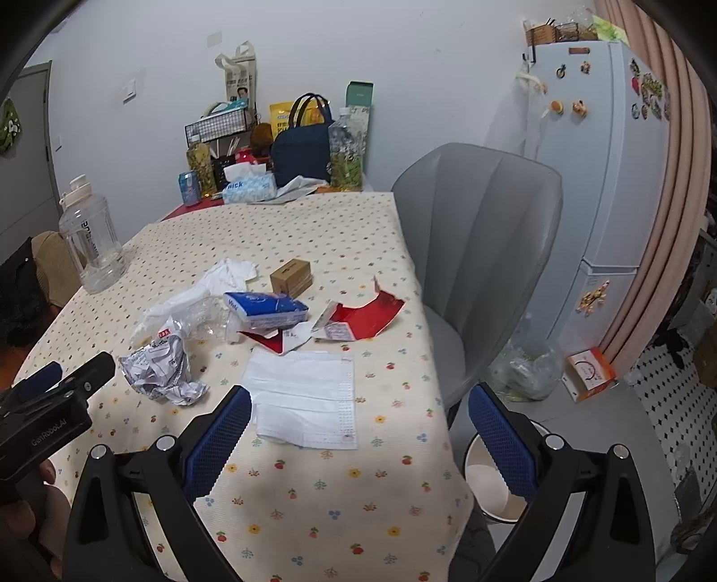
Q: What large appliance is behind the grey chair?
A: A fridge
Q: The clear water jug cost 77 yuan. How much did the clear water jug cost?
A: The clear water jug cost 77 yuan.
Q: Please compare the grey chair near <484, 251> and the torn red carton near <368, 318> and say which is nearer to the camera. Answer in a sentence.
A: Between the grey chair near <484, 251> and the torn red carton near <368, 318>, the one that comes first in depth is the torn red carton.
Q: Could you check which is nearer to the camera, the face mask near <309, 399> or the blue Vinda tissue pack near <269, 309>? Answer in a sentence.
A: In this photo, of the face mask near <309, 399> and the blue Vinda tissue pack near <269, 309>, the one closer to the camera is the face mask.
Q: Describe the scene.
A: A table with a patterned cloth holds a pleated white mask, crumpled foil, a blue packet, a torn red and white piece of packaging and a small brown box. Bags, bottles and a wire basket are gathered at the far end by the wall. To the right are a chair, a light-coloured fridge with magnets and a bin on the floor.
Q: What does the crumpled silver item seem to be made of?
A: It seems to be made of foil.
